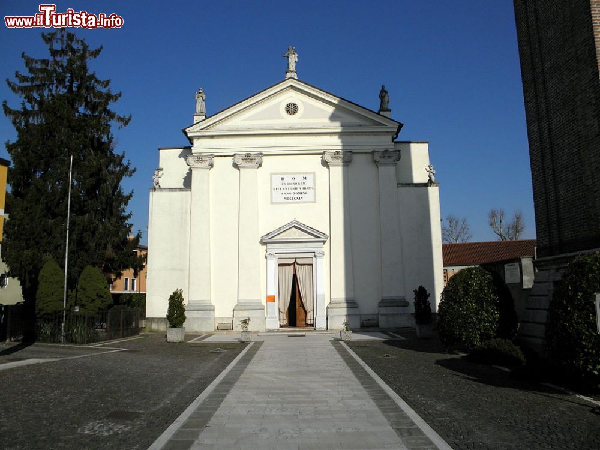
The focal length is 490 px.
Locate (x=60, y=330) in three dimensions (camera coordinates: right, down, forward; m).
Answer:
(-9.06, 3.99, 18.39)

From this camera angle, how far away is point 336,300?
23.6 m

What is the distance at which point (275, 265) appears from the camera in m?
24.2

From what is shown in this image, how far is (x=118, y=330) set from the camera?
20344 millimetres

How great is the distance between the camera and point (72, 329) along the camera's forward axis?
1833 cm

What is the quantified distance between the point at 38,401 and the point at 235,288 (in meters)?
15.8

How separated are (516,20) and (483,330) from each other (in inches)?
374

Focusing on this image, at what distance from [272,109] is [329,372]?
676 inches

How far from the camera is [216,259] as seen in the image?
79.3ft

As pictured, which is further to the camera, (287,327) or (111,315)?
(287,327)

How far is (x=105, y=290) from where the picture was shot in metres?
20.1

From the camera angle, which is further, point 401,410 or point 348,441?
point 401,410

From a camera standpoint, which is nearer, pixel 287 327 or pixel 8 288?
pixel 287 327

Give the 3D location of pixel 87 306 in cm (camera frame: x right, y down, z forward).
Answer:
(-856, 327, 1953)

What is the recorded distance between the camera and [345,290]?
2372 cm

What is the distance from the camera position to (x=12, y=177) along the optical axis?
2380 cm

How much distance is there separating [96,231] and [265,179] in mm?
9098

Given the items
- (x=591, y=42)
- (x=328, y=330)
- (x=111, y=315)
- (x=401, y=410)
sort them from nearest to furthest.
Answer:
(x=401, y=410) < (x=591, y=42) < (x=111, y=315) < (x=328, y=330)

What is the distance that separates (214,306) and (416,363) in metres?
13.2

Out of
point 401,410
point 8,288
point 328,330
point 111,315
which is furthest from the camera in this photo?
point 8,288

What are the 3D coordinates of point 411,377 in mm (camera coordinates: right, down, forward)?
(2425, 3313, 10570)

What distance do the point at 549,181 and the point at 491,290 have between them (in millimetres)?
3277

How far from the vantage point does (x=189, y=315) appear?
23.1 meters
